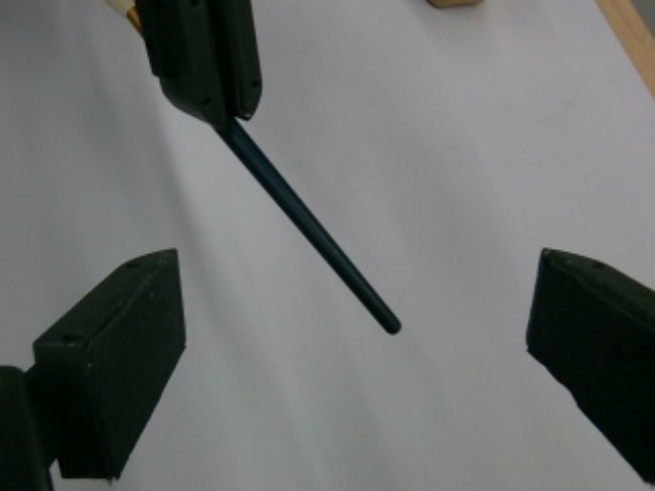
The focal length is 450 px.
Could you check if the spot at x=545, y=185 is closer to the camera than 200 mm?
nope
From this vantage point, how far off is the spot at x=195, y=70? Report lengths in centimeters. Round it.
approximately 13 cm
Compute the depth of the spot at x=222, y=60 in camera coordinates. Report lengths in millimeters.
approximately 132 mm
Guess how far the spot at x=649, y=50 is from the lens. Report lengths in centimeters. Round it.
approximately 44 cm
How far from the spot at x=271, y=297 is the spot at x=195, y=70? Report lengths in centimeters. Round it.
approximately 11 cm
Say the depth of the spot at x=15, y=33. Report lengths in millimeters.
approximately 213 mm
